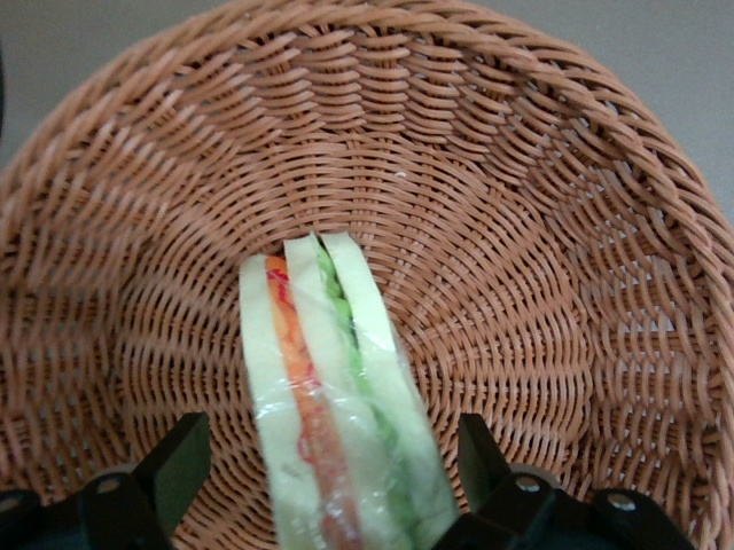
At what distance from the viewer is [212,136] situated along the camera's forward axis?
0.588 feet

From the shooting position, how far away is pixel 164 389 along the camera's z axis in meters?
0.197

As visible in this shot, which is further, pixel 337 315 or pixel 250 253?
pixel 250 253

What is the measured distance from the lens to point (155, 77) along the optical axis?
0.152 m

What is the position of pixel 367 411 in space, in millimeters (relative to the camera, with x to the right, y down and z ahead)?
(-1, 40, 136)

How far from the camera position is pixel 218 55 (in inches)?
6.13

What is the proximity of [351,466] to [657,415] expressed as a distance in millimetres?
129

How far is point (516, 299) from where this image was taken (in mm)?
196

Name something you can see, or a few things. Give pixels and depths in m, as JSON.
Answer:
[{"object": "sandwich", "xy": [334, 400], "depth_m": 0.136}]

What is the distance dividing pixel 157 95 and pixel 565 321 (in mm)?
187

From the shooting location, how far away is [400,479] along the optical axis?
0.435ft

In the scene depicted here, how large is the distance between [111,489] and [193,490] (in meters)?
0.036

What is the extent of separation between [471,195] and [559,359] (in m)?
0.083

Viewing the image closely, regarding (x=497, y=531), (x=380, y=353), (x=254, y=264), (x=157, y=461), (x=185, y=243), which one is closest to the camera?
(x=497, y=531)

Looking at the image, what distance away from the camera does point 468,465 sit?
0.132m

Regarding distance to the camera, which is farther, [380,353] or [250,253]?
[250,253]

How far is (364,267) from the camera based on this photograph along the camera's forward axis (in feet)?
0.533

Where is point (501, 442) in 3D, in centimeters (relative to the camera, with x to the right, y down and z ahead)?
(5.9, 7.3, 19.9)
